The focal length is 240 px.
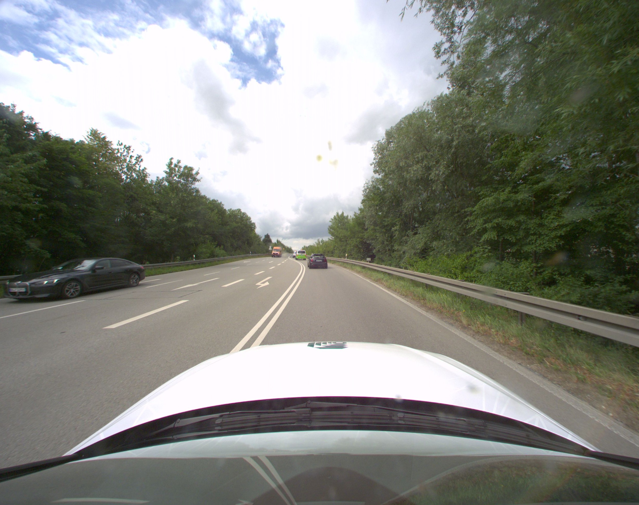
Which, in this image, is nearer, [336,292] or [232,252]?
[336,292]

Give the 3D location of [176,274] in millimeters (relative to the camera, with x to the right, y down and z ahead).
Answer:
(-11252, 1747, 18216)

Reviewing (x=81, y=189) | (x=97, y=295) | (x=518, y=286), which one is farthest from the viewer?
(x=81, y=189)

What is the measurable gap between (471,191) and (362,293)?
329 inches

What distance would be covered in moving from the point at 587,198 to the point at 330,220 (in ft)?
114

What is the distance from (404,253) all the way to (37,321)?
16.7 meters

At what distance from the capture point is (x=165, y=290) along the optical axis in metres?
10.3

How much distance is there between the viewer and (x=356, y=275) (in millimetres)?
15203

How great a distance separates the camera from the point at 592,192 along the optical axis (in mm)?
9004

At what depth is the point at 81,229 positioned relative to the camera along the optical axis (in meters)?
18.8

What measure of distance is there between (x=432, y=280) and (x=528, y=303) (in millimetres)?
3337

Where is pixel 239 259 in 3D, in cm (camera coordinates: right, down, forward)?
(-1445, 145, 4092)

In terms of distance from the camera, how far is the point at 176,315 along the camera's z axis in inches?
233

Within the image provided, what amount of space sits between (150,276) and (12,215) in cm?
836

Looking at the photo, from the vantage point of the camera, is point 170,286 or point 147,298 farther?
point 170,286

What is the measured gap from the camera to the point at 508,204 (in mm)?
9613

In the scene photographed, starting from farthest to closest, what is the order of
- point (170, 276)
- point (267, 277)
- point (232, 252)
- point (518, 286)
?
1. point (232, 252)
2. point (170, 276)
3. point (267, 277)
4. point (518, 286)

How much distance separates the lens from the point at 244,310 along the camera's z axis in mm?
6299

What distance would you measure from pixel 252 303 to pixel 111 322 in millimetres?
3207

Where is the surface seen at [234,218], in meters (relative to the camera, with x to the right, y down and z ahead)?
(-23.35, -8.41, 62.00)

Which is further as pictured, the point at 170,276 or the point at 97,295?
the point at 170,276

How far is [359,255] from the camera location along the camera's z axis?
2683 centimetres

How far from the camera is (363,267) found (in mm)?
18929
